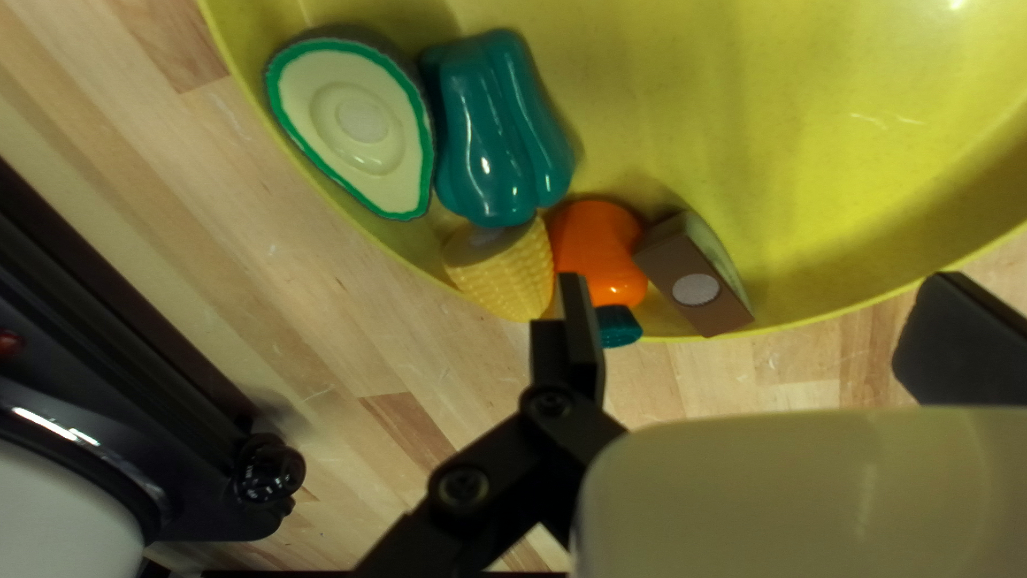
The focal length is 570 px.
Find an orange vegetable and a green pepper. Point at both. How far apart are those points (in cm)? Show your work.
Orange vegetable: pixel (599, 248), depth ≈ 19.1 cm
Green pepper: pixel (497, 133), depth ≈ 17.0 cm
Gap in the image plane ≈ 4.7 cm
Depth gap = 19.1 - 17.0 = 2.1 cm
Total distance = √(gap in the image plane² + depth gap²) = √(4.7² + 2.1²) = 5.1 cm
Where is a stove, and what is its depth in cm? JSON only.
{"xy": [214, 472], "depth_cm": 29.2}
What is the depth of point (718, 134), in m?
0.181
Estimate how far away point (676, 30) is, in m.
0.161
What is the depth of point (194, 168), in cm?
22.3
